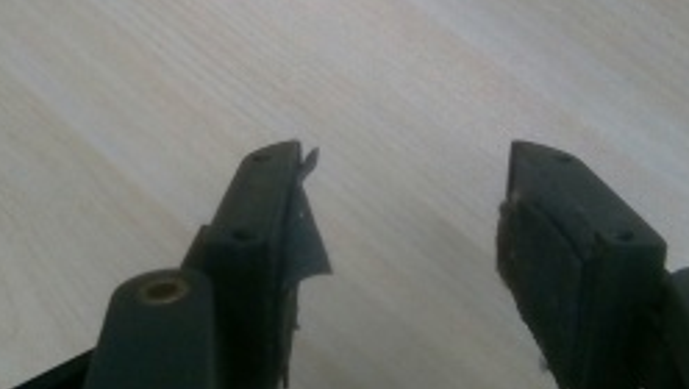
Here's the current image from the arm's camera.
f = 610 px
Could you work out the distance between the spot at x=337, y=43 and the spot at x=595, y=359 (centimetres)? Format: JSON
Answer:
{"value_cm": 10.4}
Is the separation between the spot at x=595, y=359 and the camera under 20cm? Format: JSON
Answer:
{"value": true}
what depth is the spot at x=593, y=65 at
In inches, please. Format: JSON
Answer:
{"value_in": 5.8}
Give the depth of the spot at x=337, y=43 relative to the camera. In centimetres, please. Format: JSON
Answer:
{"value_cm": 15.5}
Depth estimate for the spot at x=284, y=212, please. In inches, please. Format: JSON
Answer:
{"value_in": 3.2}
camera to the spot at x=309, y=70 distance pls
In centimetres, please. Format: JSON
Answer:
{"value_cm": 15.4}
